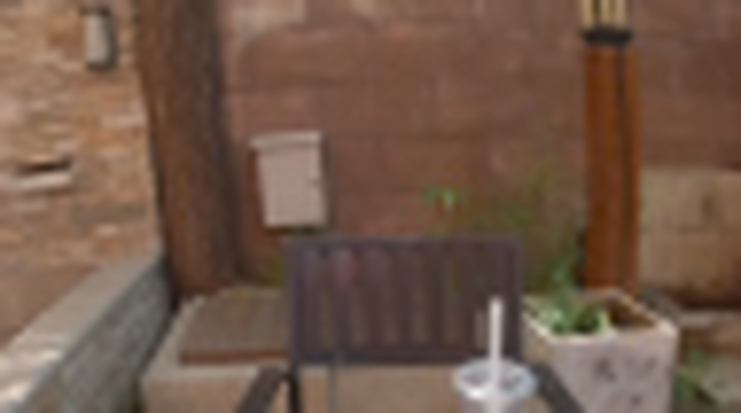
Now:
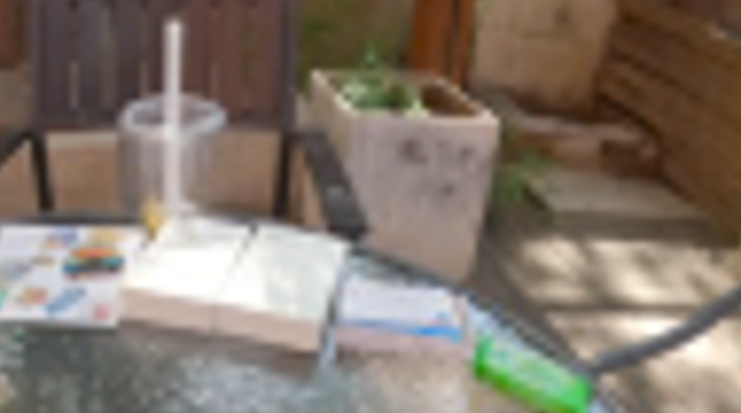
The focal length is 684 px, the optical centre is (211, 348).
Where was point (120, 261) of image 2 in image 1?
out of view
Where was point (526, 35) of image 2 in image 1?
[679, 230]
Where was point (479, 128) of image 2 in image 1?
[660, 339]
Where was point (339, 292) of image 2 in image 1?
out of view
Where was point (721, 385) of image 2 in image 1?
out of view
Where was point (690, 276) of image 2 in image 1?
out of view
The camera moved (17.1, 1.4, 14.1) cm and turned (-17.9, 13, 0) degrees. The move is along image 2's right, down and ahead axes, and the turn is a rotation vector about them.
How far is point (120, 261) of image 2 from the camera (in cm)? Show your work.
In image 1: out of view, so can't triangulate
Depth: about 58.2 cm
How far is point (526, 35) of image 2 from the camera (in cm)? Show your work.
In image 1: (679, 230)
Lens distortion: too large to triangulate
Depth: about 292.3 cm
